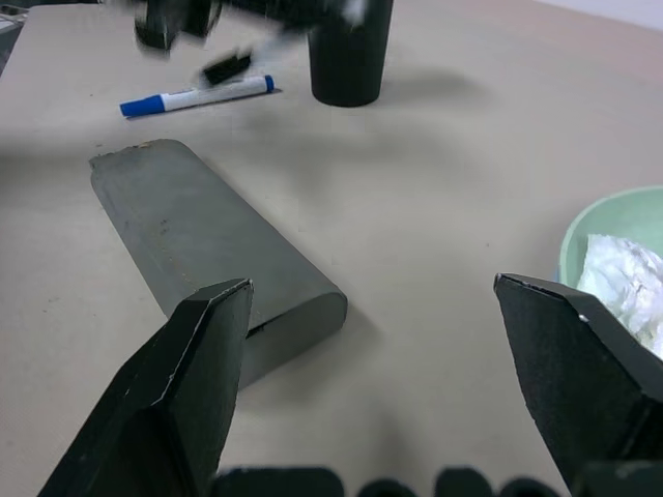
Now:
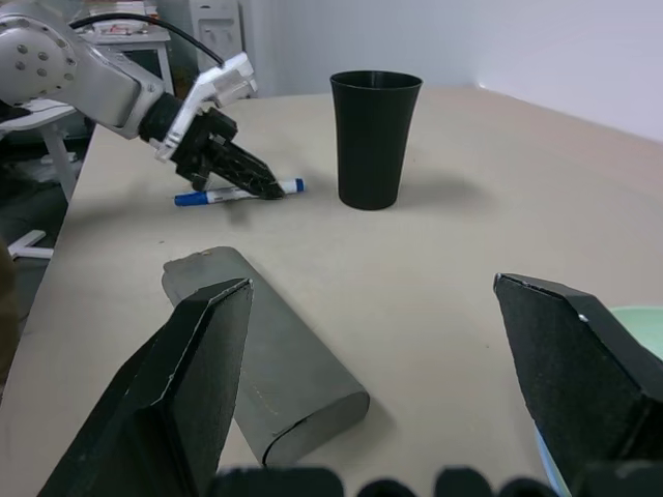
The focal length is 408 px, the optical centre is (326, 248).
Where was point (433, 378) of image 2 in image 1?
[425, 281]
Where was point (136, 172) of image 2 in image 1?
[71, 73]
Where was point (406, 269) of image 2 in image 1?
[391, 166]
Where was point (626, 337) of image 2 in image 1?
on the gripper
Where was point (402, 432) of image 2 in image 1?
[388, 342]
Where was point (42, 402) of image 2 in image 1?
out of view
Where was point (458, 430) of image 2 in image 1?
[456, 337]
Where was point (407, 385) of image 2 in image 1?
[394, 290]
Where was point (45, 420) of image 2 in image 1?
out of view
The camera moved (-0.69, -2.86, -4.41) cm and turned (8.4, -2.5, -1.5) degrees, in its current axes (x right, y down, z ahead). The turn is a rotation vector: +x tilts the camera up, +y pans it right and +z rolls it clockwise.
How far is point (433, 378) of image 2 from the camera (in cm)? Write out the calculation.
Same point in image 1: (425, 281)
Lens distortion: small
With the camera's turn undone = (425, 281) rotated by (-8.4, 2.5, 1.5) degrees = (445, 346)
Parallax in y = 346 − 378 = -32 px
Pixels from centre = 346 − 248 = 98 px
Depth = (focal length × move down − pixels from centre × move ahead) / parallax = (408 × (-2.86) − 98 × (-4.41)) / (-32) = (-1166.88 − (-432.18)) / (-32) = -734.7 / (-32) = 23.0 cm
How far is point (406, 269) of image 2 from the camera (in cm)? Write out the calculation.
Same point in image 1: (391, 166)
Lens distortion: small
With the camera's turn undone = (391, 166) rotated by (-8.4, 2.5, 1.5) degrees = (409, 228)
Parallax in y = 228 − 269 = -41 px
Pixels from centre = 228 − 248 = -20 px
Depth = (focal length × move down − pixels from centre × move ahead) / parallax = (408 × (-2.86) − (-20) × (-4.41)) / (-41) = (-1166.88 − 88.2) / (-41) = -1255.08 / (-41) = 30.6 cm
